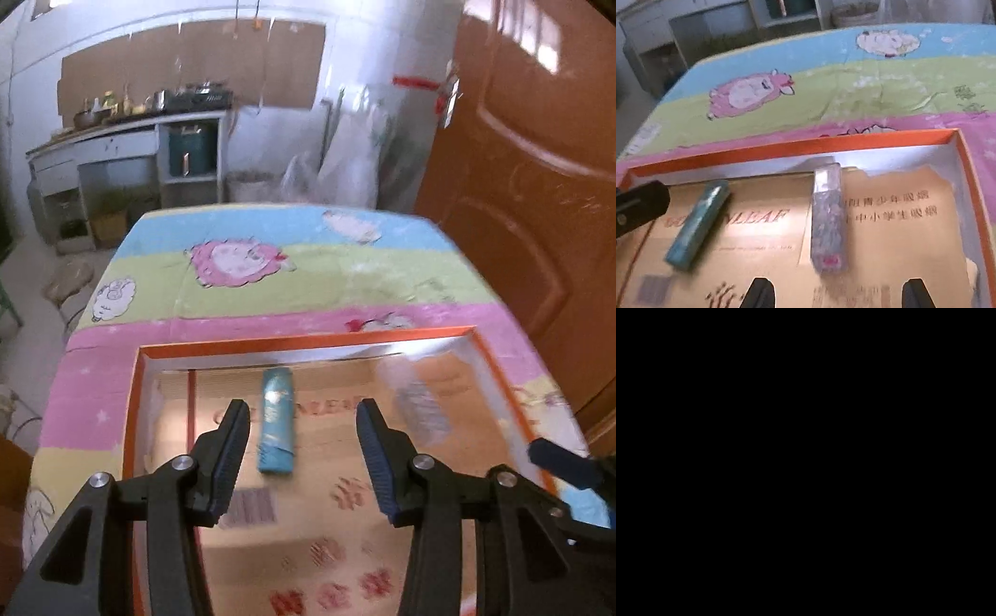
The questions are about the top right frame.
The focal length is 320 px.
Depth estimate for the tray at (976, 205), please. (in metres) 0.170 metres
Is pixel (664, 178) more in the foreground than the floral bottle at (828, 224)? no
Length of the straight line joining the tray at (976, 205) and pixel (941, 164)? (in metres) 0.054 metres
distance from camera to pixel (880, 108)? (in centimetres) 30.7 centimetres
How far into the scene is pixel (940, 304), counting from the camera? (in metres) 0.150 metres
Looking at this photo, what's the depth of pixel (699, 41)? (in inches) 73.1 inches
